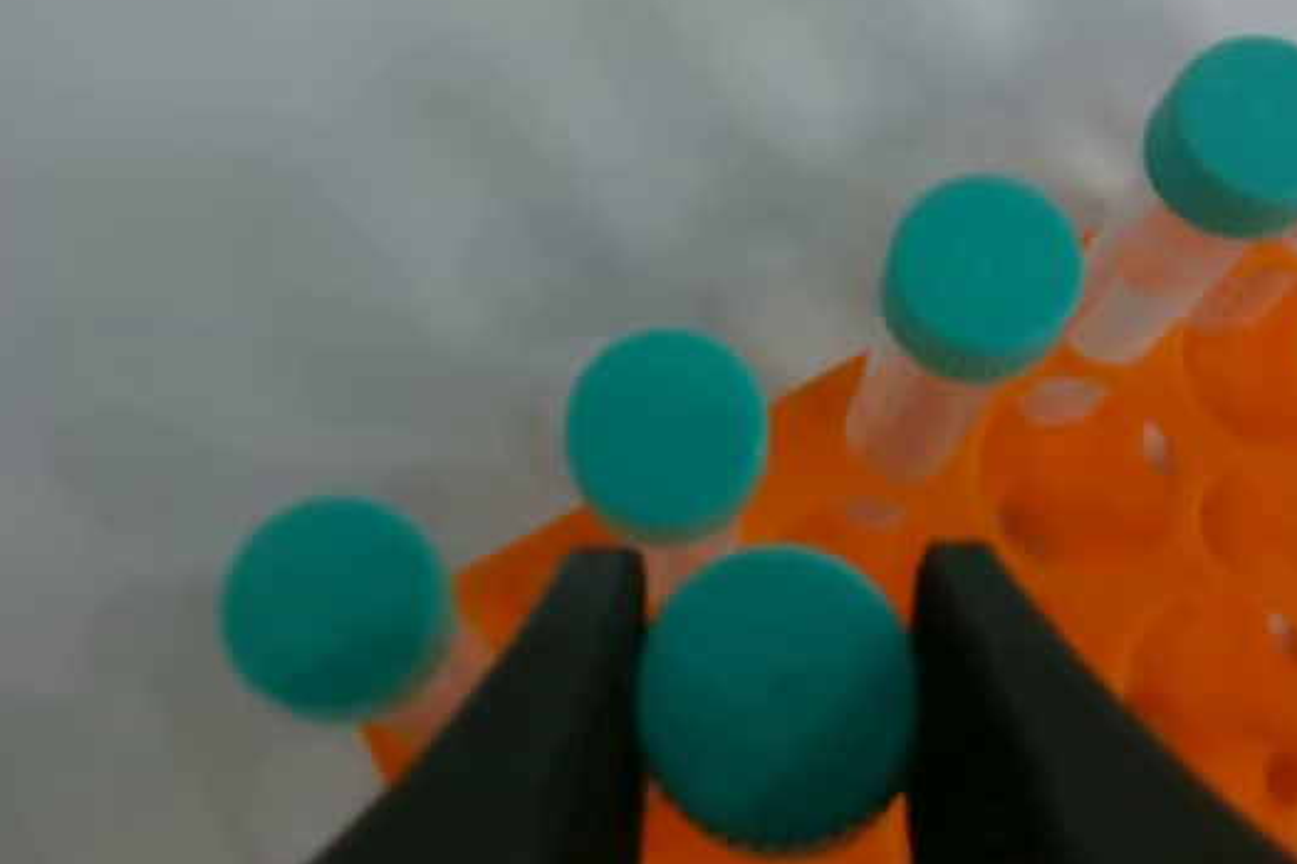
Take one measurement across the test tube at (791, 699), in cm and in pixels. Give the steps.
True size ≈ 2.0 cm
Opposite edges: (637, 699), (917, 699)
Size in the image = 917 - 637 = 280 px
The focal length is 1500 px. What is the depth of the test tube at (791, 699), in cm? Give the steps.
Distance from the camera = focal length × true size / size in the image = 1500 × 2.0 / 280 = 10.7 cm
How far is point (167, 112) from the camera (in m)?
0.27
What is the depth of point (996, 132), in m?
0.28
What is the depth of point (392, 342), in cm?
25.7
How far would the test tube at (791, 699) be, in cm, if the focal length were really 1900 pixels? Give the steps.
Distance from the camera = focal length × true size / size in the image = 1900 × 2.0 / 280 = 13.6 cm
